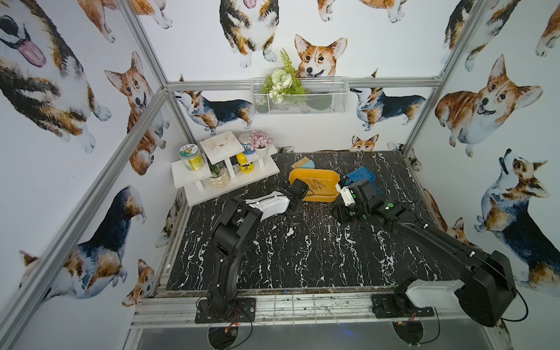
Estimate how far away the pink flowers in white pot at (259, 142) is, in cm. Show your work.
Physical span ≈ 9.5 cm
Endpoints: (253, 151), (265, 133)
Span in the image = √((265 - 253)² + (151 - 133)²) = 22 px
Focal length ≈ 220 px
Distance from the camera = focal length · physical span / span in the image = 220 · 9.5 / 22 = 95.0 cm
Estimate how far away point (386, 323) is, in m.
0.733
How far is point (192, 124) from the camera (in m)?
1.107
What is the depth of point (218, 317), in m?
0.687
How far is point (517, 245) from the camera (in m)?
0.663
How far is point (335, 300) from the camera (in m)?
0.776
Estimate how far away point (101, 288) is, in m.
0.617
